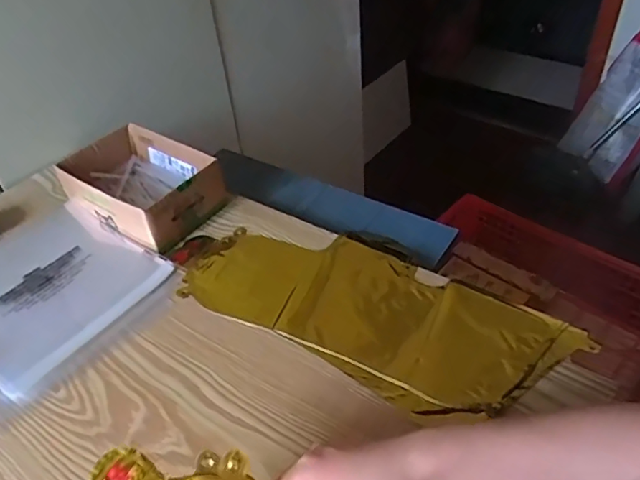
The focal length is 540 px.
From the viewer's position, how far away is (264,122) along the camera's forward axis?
155.8 cm

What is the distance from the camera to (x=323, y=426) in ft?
1.541

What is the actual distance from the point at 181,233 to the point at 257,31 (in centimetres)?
95.2

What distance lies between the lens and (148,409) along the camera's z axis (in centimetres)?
49.8

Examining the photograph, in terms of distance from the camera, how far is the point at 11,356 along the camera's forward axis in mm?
548

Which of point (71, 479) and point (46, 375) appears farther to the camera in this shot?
point (46, 375)

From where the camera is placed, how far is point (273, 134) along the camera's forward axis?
1.571 meters

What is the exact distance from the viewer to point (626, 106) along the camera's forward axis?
205.5cm

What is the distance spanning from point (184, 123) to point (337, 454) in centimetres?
87.1

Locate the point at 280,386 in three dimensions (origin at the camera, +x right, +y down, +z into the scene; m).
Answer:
(-0.038, 0.138, 0.505)

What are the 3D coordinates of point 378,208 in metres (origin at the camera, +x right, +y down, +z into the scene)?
(0.081, -0.044, 0.745)

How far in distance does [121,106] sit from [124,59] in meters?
0.088

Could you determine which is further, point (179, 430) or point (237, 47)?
point (237, 47)

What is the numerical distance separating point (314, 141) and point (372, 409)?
1.187 metres

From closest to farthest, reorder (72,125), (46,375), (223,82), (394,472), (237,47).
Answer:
1. (394,472)
2. (46,375)
3. (72,125)
4. (223,82)
5. (237,47)

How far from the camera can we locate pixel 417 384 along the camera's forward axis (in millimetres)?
491

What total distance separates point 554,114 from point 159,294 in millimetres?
2512

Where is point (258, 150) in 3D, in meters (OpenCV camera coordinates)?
(-0.180, -0.262, 1.570)

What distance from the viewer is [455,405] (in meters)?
0.472

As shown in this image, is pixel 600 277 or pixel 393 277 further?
pixel 600 277

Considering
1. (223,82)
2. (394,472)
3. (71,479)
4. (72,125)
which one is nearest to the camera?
(394,472)

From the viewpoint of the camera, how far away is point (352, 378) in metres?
0.506

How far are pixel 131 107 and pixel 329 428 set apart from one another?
79.6 cm
